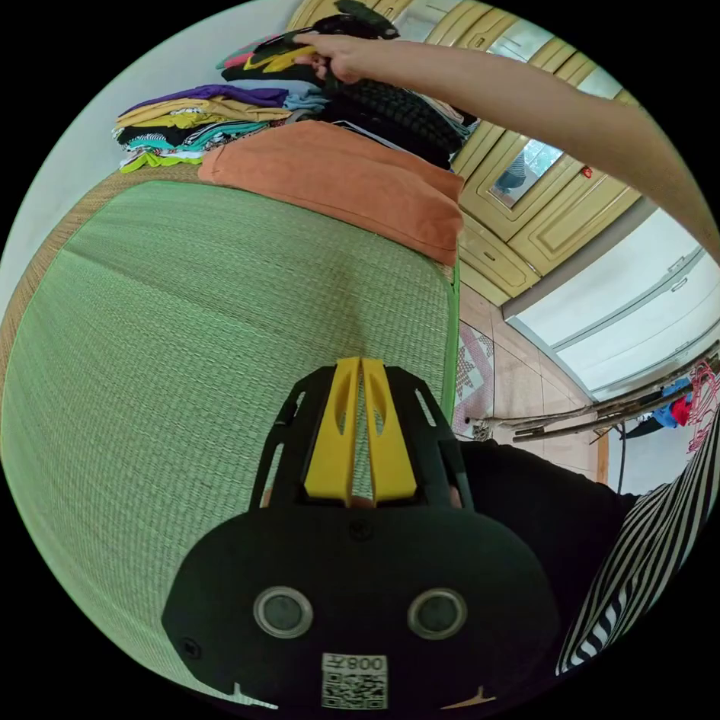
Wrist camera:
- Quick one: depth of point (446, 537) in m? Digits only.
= 0.042
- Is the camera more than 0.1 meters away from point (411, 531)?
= no
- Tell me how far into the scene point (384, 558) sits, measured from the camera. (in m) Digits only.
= 0.039
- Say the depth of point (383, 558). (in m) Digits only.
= 0.039
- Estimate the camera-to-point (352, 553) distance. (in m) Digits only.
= 0.040
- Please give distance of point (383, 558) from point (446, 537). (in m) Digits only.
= 0.018
